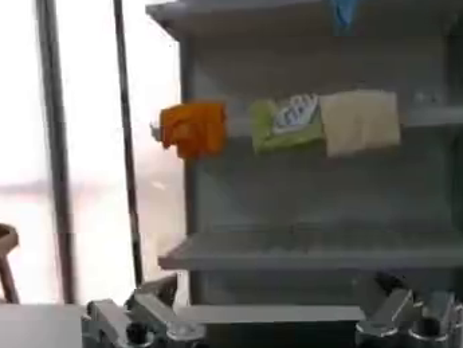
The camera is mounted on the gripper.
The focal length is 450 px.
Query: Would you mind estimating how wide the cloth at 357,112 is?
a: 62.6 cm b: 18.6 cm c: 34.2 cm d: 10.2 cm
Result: b: 18.6 cm
